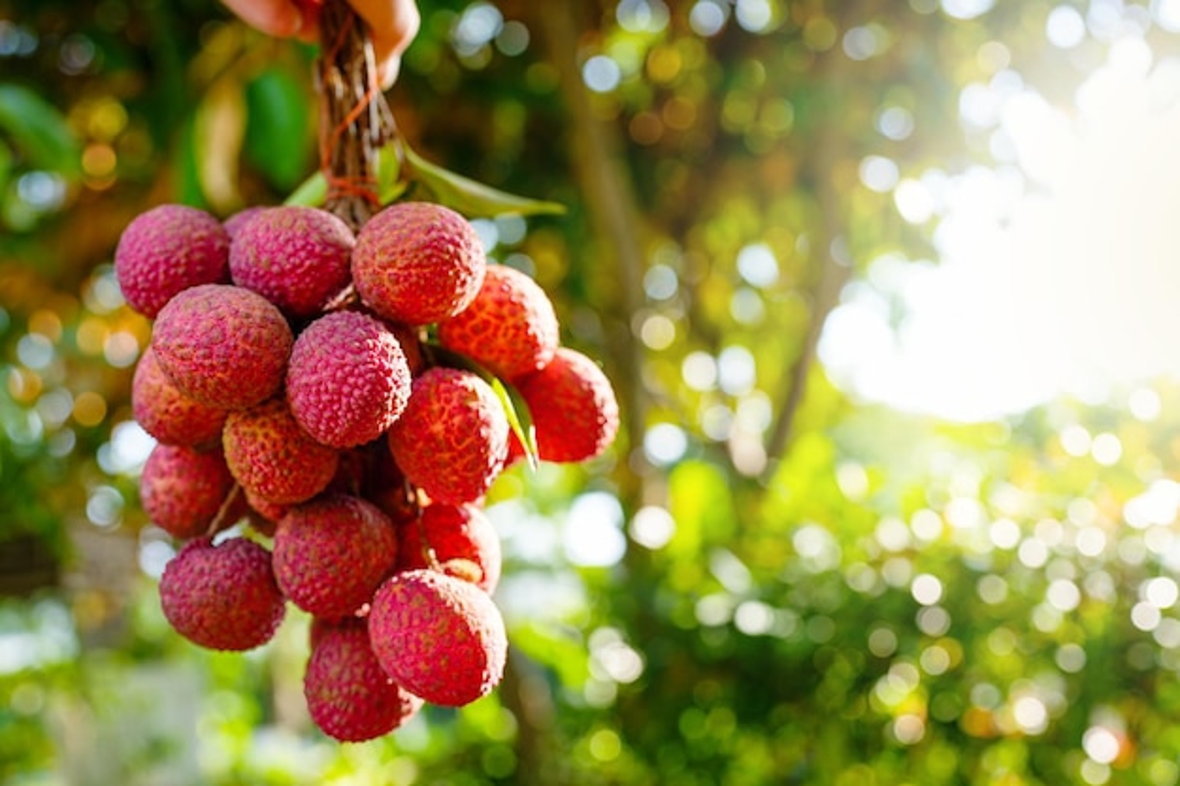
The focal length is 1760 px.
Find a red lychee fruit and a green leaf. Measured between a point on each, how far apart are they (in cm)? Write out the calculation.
Red lychee fruit: at (223, 345), depth ≈ 41.2 cm
Green leaf: at (472, 193), depth ≈ 50.3 cm
Gap in the image plane ≈ 7.0 cm
Depth gap = 50.3 - 41.2 = 9.1 cm
Straight-line distance = √(gap in the image plane² + depth gap²) = √(7.0² + 9.1²) = 11.5 cm
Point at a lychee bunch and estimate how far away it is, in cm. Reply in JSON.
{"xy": [345, 440], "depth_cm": 41.4}
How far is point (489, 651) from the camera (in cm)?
43.7
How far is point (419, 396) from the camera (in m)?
0.435
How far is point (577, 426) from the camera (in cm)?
46.9
